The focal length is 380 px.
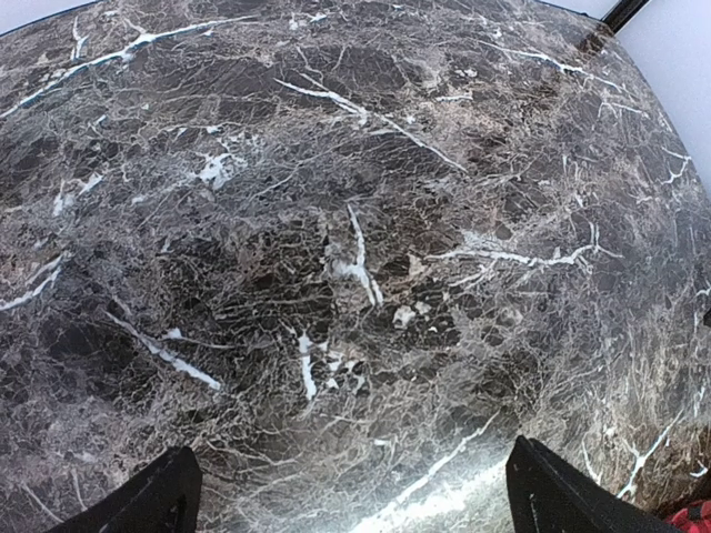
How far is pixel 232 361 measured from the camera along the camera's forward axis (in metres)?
0.214

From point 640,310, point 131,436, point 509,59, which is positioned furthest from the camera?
point 509,59

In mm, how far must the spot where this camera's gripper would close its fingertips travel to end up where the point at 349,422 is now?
132

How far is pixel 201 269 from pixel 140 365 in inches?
2.78

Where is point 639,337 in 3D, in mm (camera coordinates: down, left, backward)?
(67, -288, -294)

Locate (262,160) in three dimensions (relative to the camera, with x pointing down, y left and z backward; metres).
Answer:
(-0.075, 0.058, -0.254)

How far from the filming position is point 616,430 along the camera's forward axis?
0.260 meters

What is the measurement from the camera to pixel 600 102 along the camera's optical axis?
1.272ft

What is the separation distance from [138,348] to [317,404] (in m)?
0.113

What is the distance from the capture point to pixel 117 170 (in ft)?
0.746

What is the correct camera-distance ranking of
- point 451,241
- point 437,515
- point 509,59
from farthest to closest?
point 509,59
point 451,241
point 437,515

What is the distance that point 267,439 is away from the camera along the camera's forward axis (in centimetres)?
20.5

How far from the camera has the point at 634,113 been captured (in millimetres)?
410

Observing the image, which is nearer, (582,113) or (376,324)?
(376,324)

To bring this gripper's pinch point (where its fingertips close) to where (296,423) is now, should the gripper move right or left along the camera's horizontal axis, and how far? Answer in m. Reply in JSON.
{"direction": "left", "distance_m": 0.032}

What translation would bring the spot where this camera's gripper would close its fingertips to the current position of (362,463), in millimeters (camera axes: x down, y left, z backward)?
(66, -8, -121)

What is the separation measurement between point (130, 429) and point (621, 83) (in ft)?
2.318

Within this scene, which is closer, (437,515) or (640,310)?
(437,515)

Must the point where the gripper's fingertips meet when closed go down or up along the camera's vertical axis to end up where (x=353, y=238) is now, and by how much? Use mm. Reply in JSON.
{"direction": "up", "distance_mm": 74}

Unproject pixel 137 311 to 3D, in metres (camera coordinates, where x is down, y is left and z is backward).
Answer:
(0.026, 0.127, -0.207)

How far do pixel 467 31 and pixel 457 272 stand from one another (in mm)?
288

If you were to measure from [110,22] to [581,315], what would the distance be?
0.504 meters

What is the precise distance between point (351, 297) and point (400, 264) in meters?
0.041

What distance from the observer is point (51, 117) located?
0.737 feet

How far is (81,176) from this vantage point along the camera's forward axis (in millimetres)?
220

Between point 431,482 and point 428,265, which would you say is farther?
point 428,265

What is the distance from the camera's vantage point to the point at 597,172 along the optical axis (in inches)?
13.35
